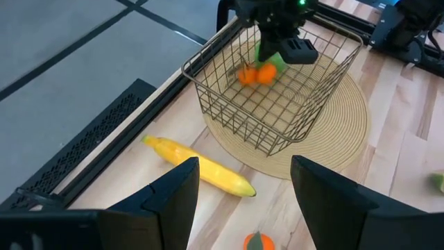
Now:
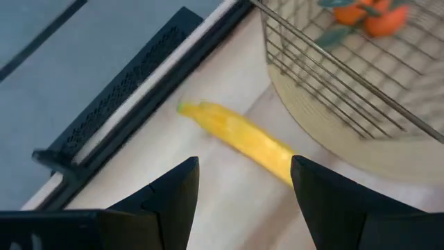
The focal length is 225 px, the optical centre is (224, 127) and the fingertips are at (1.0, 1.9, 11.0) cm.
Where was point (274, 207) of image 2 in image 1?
[215, 209]
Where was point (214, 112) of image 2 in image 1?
[167, 142]
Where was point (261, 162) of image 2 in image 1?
[204, 177]
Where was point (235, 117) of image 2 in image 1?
[182, 146]
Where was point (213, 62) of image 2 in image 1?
[165, 115]
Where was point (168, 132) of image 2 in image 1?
[132, 165]
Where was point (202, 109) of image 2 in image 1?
[160, 140]
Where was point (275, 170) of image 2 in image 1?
[214, 181]
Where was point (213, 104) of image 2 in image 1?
[167, 139]
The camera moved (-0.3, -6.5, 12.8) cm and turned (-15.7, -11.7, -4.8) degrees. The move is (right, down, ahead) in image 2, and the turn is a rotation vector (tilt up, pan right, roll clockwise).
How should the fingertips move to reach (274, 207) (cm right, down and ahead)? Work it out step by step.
Same point in image 1: (215, 209)
Lens distortion: small
Without the rotation = (215, 209) rotated by (15.7, 11.7, 4.8) degrees = (257, 145)
Disparity in y = 145 - 207 = -62 px
Pixels from centre = 145 - 127 = 18 px
Depth = (focal length * move down - pixels from centre * move ahead) / disparity = (225 * (-6.5) - 18 * 12.8) / (-62) = (-1462.5 - 230.4) / (-62) = -1692.9 / (-62) = 27.3 cm
Right of the camera = (x - centre x) * depth / focal length = (274 - 224) * 27.3 / 225 = 6.1 cm
Down from the camera = (y - centre y) * depth / focal length = (207 - 127) * 27.3 / 225 = 9.7 cm
Offset = (right, down, depth) - fingertips = (6.1, 9.7, 27.3) - (1.0, 1.9, 11.0) = (5.1, 7.8, 16.3) cm
Is that point where the fingertips would close? no
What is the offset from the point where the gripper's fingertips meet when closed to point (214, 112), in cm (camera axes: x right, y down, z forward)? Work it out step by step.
Same point in image 1: (167, 142)
Lens distortion: small
Without the rotation = (167, 142) rotated by (15.7, 11.7, 4.8) degrees = (215, 77)
Disparity in y = 77 - 112 = -35 px
Pixels from centre = 77 - 127 = -50 px
Depth = (focal length * move down - pixels from centre * move ahead) / disparity = (225 * (-6.5) - (-50) * 12.8) / (-35) = (-1462.5 - (-640)) / (-35) = -822.5 / (-35) = 23.5 cm
Right of the camera = (x - centre x) * depth / focal length = (214 - 224) * 23.5 / 225 = -1.0 cm
Down from the camera = (y - centre y) * depth / focal length = (112 - 127) * 23.5 / 225 = -1.6 cm
Offset = (right, down, depth) - fingertips = (-1.0, -1.6, 23.5) - (1.0, 1.9, 11.0) = (-2.0, -3.5, 12.5) cm
Is that point where the fingertips would close? no
